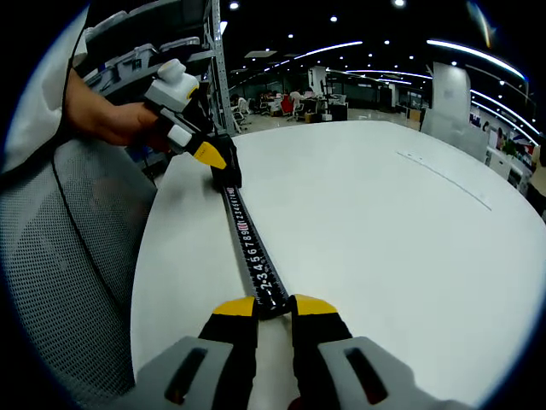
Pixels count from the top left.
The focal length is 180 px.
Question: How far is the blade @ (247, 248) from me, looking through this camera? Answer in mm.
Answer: 165 mm, roughly.

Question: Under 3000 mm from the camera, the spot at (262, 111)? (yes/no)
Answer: no

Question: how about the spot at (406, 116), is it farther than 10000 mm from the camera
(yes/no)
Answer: no

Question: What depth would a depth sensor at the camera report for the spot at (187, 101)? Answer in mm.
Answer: I'd say 220 mm.

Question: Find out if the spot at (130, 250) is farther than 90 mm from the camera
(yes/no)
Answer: yes

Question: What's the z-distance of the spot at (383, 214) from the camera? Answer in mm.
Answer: Looks like 204 mm.

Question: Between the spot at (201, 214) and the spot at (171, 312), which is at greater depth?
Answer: The more distant is the spot at (201, 214).

